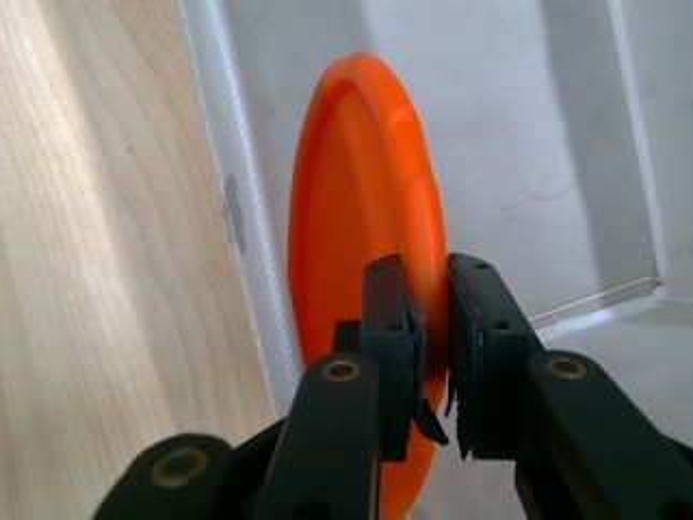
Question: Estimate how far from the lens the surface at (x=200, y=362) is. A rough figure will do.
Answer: ~29 centimetres.

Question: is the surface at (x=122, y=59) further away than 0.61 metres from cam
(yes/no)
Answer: No.

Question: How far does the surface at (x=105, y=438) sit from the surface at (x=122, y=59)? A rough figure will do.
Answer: ~22 centimetres.

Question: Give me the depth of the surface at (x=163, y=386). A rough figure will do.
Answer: ~29 centimetres.

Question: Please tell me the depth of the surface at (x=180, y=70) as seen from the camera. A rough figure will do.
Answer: ~28 centimetres.

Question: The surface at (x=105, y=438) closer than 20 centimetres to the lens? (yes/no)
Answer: No.

